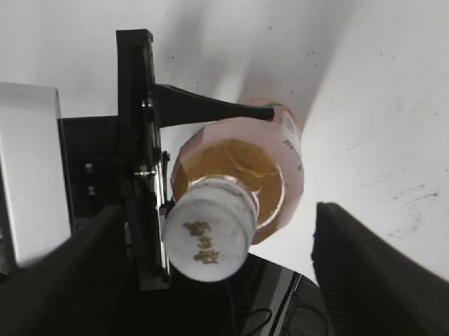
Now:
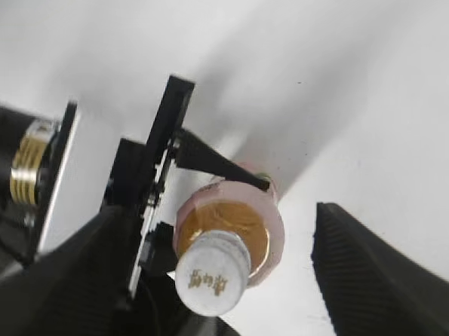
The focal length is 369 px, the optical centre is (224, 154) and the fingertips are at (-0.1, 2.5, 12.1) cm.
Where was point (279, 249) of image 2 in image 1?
[299, 181]
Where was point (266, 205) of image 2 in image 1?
[267, 135]
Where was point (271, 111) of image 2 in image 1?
[263, 32]
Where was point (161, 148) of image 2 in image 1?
[135, 113]
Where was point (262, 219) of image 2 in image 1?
[264, 153]
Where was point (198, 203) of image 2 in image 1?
[183, 158]
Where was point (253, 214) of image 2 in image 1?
[252, 151]
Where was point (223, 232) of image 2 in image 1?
[212, 182]
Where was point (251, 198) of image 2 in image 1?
[246, 133]
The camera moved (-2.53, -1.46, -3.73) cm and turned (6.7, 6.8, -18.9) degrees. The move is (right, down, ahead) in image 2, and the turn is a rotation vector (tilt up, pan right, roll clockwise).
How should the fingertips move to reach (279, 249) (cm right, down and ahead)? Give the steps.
Same point in image 1: (299, 181)
Lens distortion: small
Corrected for the turn = (299, 181) rotated by (-6.7, -6.8, 18.9) degrees = (236, 239)
Shift in x = 236 - 279 = -43 px
Pixels from centre = 236 - 224 = 12 px
Depth = (focal length · move right - pixels from centre · move ahead) / shift = (369 · (-2.53) - 12 · (-3.73)) / (-43) = (-933.57 - (-44.76)) / (-43) = -888.81 / (-43) = 20.7 cm
Right of the camera = (x - centre x) · depth / focal length = (279 - 224) · 20.7 / 369 = 3.1 cm
Down from the camera = (y - centre y) · depth / focal length = (249 - 154) · 20.7 / 369 = 5.3 cm
Offset = (right, down, depth) - fingertips = (3.1, 5.3, 20.7) - (-0.1, 2.5, 12.1) = (3.2, 2.8, 8.6) cm
If I closed now, would that point be between the fingertips? no
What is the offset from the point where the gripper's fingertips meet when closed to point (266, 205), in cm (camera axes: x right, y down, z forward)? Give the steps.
Same point in image 1: (267, 135)
Lens distortion: small
Corrected for the turn = (267, 135) rotated by (-6.7, -6.8, 18.9) degrees = (221, 185)
Shift in x = 221 - 266 = -45 px
Pixels from centre = 221 - 224 = -3 px
Depth = (focal length · move right - pixels from centre · move ahead) / shift = (369 · (-2.53) - (-3) · (-3.73)) / (-45) = (-933.57 - 11.19) / (-45) = -944.76 / (-45) = 21.0 cm
Right of the camera = (x - centre x) · depth / focal length = (266 - 224) · 21.0 / 369 = 2.4 cm
Down from the camera = (y - centre y) · depth / focal length = (205 - 154) · 21.0 / 369 = 2.9 cm
Offset = (right, down, depth) - fingertips = (2.4, 2.9, 21.0) - (-0.1, 2.5, 12.1) = (2.5, 0.4, 8.9) cm
If I closed now, would that point be between the fingertips? no
